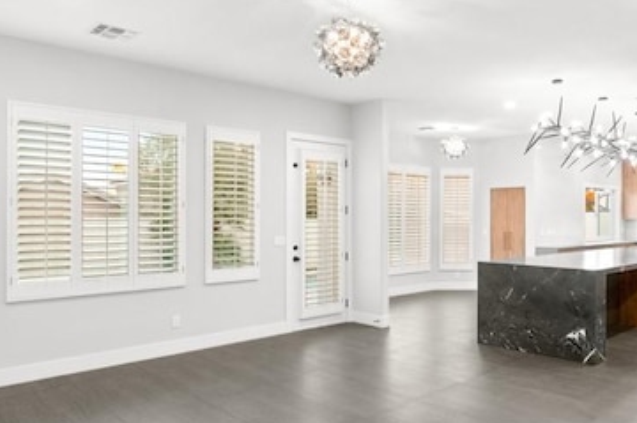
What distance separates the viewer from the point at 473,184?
34.9 feet

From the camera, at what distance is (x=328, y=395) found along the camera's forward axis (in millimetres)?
4319

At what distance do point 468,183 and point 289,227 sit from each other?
522 centimetres

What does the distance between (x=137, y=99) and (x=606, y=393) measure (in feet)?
17.1

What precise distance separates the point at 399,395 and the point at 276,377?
121 centimetres

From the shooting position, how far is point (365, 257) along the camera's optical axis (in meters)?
7.21

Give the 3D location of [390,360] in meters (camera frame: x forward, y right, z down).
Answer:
(5.35, 0.76, 1.54)

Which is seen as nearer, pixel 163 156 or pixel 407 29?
pixel 407 29

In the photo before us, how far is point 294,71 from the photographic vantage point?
5882 millimetres

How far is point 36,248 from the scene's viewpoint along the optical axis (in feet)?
16.7

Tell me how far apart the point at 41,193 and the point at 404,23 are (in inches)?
140

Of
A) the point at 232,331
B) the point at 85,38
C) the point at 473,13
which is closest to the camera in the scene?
the point at 473,13

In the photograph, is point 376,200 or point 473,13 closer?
point 473,13

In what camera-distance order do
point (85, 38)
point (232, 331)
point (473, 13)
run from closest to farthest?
point (473, 13), point (85, 38), point (232, 331)

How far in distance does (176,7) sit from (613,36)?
359 centimetres

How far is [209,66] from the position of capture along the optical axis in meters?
5.82

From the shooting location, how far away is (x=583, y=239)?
10258 millimetres

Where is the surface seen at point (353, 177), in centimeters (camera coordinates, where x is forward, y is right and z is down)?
(744, 52, -46)

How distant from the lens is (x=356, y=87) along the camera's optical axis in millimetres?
6514

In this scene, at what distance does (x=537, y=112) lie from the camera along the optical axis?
300 inches

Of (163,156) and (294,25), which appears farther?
(163,156)

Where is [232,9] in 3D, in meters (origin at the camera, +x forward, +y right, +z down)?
(4.21, -0.62, -1.53)

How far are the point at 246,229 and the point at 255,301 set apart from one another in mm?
885
